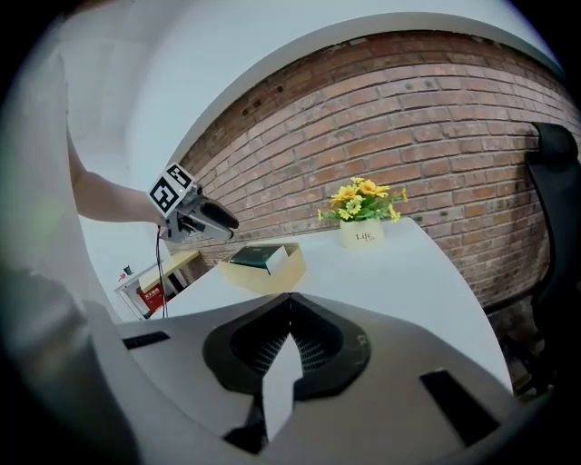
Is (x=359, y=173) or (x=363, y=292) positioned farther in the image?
(x=359, y=173)

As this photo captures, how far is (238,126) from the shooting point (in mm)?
551

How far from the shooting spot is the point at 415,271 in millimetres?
206

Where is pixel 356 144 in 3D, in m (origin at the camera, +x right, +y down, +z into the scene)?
(0.225, -0.287, 0.404)

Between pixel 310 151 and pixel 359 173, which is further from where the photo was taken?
pixel 310 151

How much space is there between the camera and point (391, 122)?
1.062ft

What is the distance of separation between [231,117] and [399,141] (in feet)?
2.40

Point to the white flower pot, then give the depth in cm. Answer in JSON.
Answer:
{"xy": [364, 237], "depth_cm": 34.0}

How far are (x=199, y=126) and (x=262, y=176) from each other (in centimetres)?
44.3

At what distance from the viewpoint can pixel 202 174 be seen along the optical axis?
2.521 feet

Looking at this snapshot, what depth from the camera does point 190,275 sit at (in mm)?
1640

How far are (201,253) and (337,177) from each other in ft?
4.32

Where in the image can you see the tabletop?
(435, 291)

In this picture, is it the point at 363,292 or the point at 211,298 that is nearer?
the point at 363,292

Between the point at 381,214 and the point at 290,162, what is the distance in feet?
1.29

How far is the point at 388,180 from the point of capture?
15.83 inches

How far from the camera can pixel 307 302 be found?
9.1 cm

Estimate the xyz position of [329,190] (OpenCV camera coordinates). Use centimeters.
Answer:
(14.9, -14.6, 50.2)

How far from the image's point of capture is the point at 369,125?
0.36m
